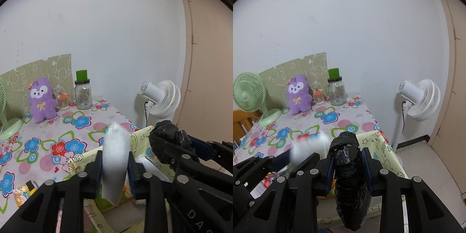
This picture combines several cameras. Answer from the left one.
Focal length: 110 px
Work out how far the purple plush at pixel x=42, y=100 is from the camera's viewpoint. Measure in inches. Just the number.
16.1

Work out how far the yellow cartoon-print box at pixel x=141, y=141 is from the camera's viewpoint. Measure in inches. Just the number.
9.4

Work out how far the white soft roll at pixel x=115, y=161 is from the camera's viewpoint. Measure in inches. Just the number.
3.3

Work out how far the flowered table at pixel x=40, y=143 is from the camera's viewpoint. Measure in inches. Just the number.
12.2

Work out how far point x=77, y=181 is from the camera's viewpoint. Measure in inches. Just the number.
2.5

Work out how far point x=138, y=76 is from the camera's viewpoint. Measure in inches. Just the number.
29.7

